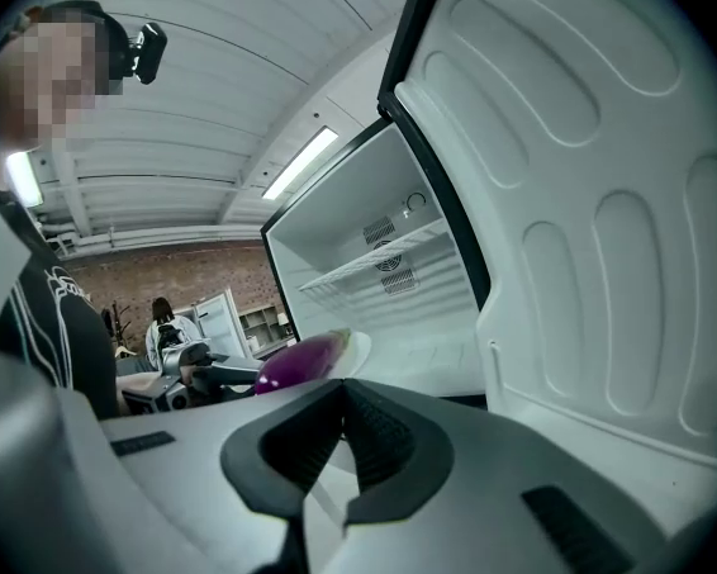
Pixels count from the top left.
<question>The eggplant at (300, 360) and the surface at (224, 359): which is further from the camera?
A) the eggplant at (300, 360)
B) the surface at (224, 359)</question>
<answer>B) the surface at (224, 359)</answer>
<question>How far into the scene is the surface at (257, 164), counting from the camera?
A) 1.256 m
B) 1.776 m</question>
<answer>B) 1.776 m</answer>
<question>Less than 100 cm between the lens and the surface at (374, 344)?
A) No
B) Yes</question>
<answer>B) Yes</answer>
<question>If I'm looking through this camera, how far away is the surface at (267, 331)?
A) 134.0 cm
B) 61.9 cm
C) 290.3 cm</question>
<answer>C) 290.3 cm</answer>
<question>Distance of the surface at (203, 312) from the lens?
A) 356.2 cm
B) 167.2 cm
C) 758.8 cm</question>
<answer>B) 167.2 cm</answer>
